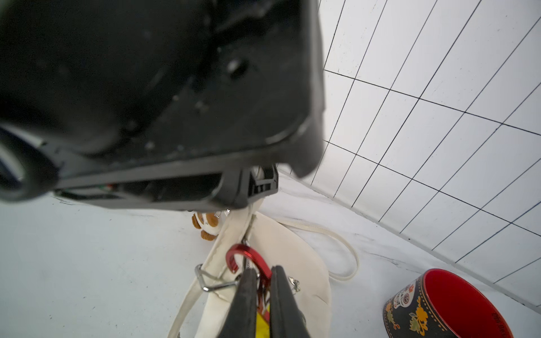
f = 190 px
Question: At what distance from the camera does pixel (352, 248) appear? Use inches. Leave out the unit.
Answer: 17.1

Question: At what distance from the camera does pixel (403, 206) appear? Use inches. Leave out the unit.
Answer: 19.0

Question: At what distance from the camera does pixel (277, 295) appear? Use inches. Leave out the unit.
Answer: 2.9

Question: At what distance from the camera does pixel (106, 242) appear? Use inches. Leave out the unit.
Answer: 14.2

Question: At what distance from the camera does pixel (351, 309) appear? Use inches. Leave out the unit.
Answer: 13.5

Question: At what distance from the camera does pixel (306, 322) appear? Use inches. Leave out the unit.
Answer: 11.5

